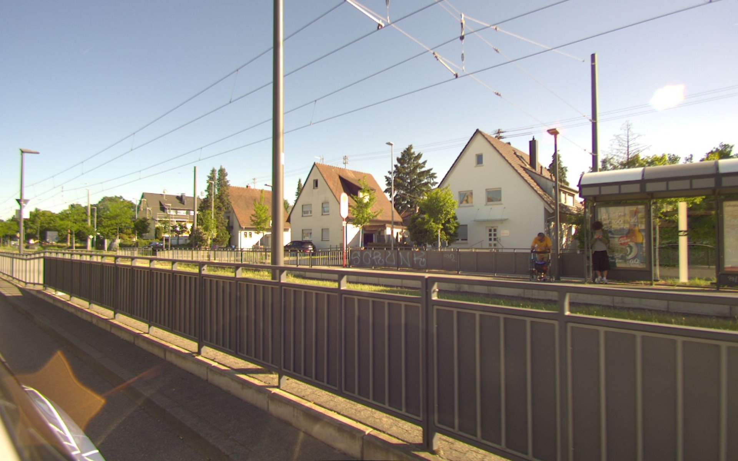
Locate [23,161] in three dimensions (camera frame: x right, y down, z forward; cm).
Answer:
(-1232, -240, 1389)

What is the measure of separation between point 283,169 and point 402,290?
7811 millimetres

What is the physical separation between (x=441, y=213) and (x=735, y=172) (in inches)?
561

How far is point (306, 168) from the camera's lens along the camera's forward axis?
51009 millimetres

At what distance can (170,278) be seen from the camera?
14957mm

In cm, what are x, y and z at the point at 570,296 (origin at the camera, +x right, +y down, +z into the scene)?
(509, 160, 943)

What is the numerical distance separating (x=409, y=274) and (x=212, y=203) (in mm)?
39202

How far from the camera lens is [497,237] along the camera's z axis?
1117 inches

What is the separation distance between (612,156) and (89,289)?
2944 centimetres

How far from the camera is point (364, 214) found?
26.0m

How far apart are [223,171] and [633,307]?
2038 inches

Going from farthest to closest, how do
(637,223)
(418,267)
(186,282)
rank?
(418,267) > (186,282) > (637,223)

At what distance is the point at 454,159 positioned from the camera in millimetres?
30217

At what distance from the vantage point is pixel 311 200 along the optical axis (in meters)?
42.0

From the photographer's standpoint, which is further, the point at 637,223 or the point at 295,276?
the point at 295,276

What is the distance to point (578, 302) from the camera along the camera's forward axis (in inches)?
361

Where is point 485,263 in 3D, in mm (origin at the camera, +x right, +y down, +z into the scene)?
(4408, 1189, 13794)

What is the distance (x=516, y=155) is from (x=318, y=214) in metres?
20.3

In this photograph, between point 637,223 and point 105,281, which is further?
point 637,223

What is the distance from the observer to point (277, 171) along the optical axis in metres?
3.46

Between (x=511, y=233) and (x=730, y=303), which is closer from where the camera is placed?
(x=730, y=303)

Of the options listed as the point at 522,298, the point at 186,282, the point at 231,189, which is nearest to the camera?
the point at 522,298

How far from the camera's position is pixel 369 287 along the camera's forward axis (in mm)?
11675
